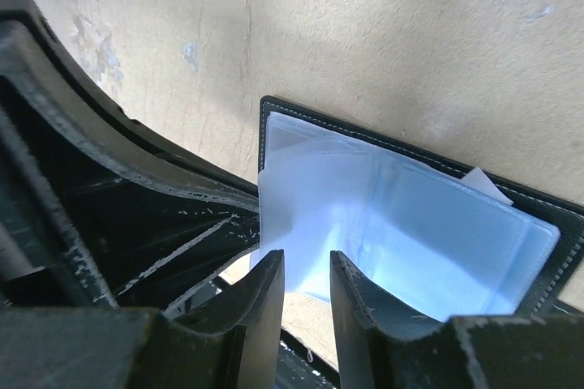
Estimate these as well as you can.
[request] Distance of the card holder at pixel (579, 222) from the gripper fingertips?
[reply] 101 millimetres
